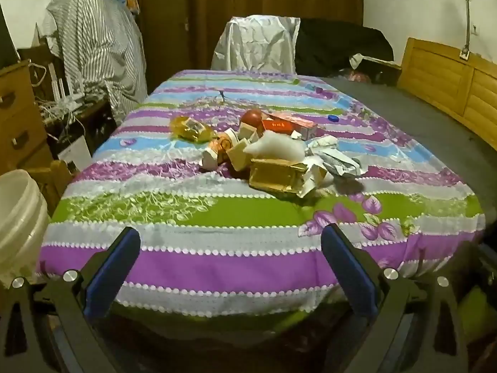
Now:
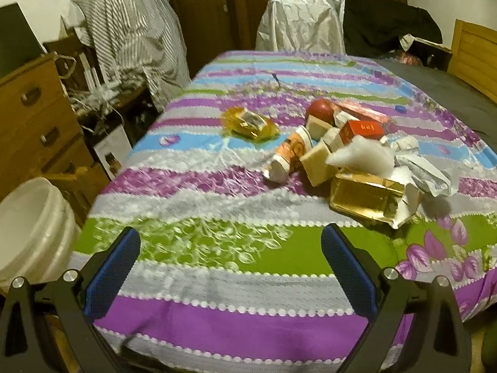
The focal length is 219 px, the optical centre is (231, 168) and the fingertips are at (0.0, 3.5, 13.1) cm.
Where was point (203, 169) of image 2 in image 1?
[153, 162]
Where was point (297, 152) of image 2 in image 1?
[225, 146]
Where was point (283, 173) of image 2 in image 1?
[212, 161]
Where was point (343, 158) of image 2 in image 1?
[256, 147]
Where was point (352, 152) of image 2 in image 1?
[263, 142]
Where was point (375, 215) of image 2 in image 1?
[284, 188]
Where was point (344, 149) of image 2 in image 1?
[258, 141]
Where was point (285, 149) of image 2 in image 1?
[214, 144]
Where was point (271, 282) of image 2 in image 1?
[199, 231]
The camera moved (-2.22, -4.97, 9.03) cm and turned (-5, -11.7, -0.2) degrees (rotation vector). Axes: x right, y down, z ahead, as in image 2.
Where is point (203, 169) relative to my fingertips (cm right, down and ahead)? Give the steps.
Same point in image 1: (153, 162)
Lens distortion: small
Without the rotation = (153, 162) rotated by (5, 11.7, 0.2) degrees = (200, 143)
Disparity in y = 143 - 169 = -26 px
Pixels from centre = 143 - 168 = -25 px
Depth = (focal length × move down - pixels from centre × move ahead) / disparity = (219 × (-4.97) - (-25) × 9.03) / (-26) = (-1088.43 - (-225.75)) / (-26) = -862.68 / (-26) = 33.2 cm
Right of the camera ≈ -4.4 cm
Down from the camera ≈ 0.1 cm
Offset = (right, down, depth) - fingertips = (-4.4, 0.1, 33.2) - (0.0, 3.5, 13.1) = (-4.4, -3.4, 20.1) cm
Between the fingers? no
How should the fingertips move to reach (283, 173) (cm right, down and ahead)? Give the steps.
Same point in image 1: (212, 161)
Lens distortion: small
Without the rotation = (212, 161) rotated by (5, 11.7, 0.2) degrees = (257, 142)
Disparity in y = 142 - 173 = -31 px
Pixels from centre = 142 - 168 = -26 px
Depth = (focal length × move down - pixels from centre × move ahead) / disparity = (219 × (-4.97) - (-26) × 9.03) / (-31) = (-1088.43 - (-234.78)) / (-31) = -853.65 / (-31) = 27.5 cm
Right of the camera = (x - centre x) × depth / focal length = (283 - 231) × 27.5 / 219 = 6.5 cm
Down from the camera = (y - centre y) × depth / focal length = (173 - 168) × 27.5 / 219 = 0.6 cm
Offset = (right, down, depth) - fingertips = (6.5, 0.6, 27.5) - (0.0, 3.5, 13.1) = (6.5, -2.9, 14.4) cm
Between the fingers? no
